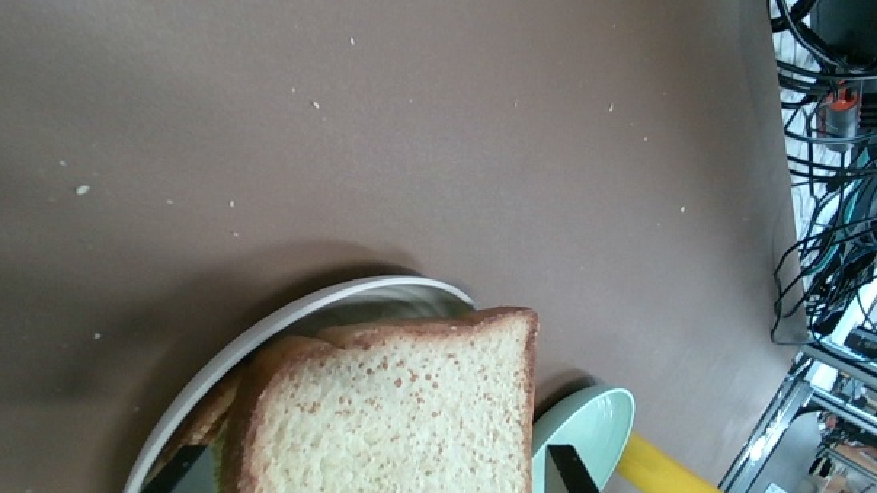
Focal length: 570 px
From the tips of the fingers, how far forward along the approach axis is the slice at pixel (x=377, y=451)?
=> Approx. 4.8 cm
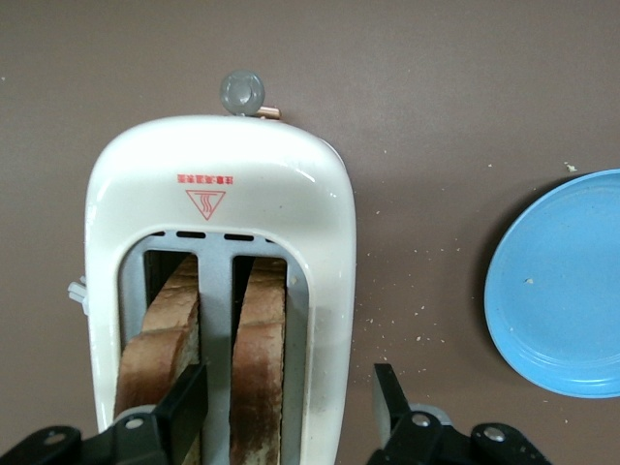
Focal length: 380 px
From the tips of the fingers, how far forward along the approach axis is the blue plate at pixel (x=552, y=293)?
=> Approx. 16.3 cm
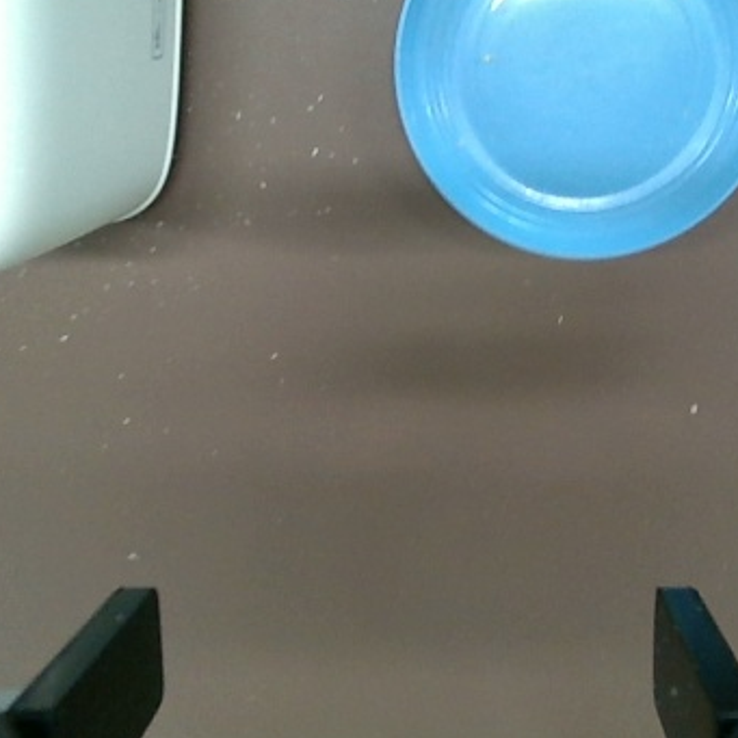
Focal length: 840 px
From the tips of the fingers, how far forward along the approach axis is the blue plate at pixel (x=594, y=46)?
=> Approx. 29.2 cm
